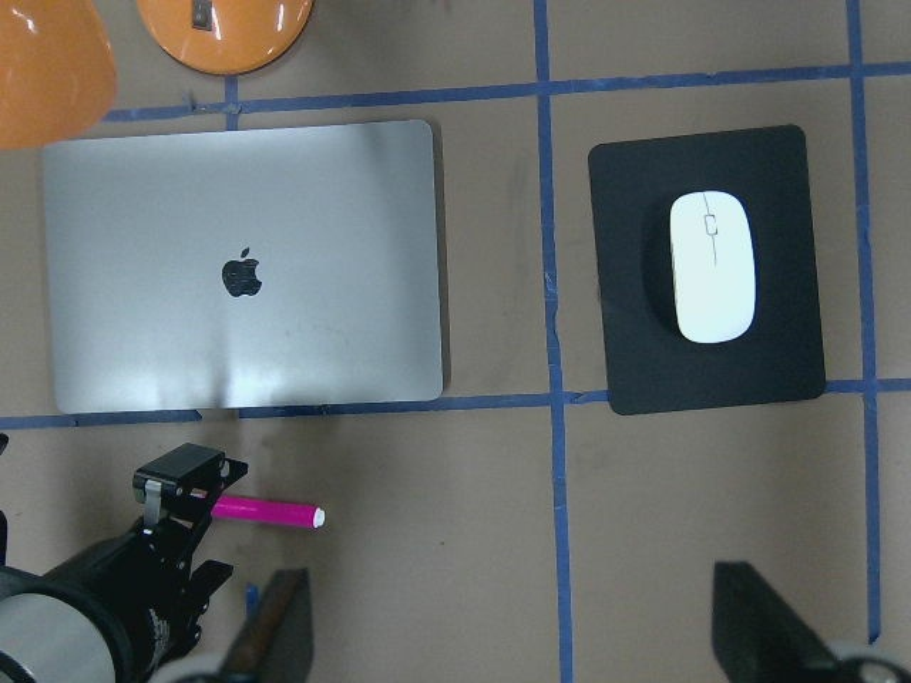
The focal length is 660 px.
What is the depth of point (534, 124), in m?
0.500
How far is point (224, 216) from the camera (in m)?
0.502
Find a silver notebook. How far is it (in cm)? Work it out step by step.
Pixel: (235, 269)
Opposite edges: (49, 277), (437, 259)
Apparent span = sqrt((437 - 49)**2 + (277 - 259)**2) = 388 px
Real span ~ 30.0 cm
Depth = focal length * real span / apparent span = 660 * 30.0 / 388 = 51.0 cm
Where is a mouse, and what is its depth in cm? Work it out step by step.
Pixel: (713, 263)
Opposite edges: (708, 190), (718, 342)
Apparent span = sqrt((718 - 708)**2 + (342 - 190)**2) = 152 px
Real span ~ 11.1 cm
Depth = focal length * real span / apparent span = 660 * 11.1 / 152 = 48.2 cm
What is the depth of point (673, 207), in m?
0.481
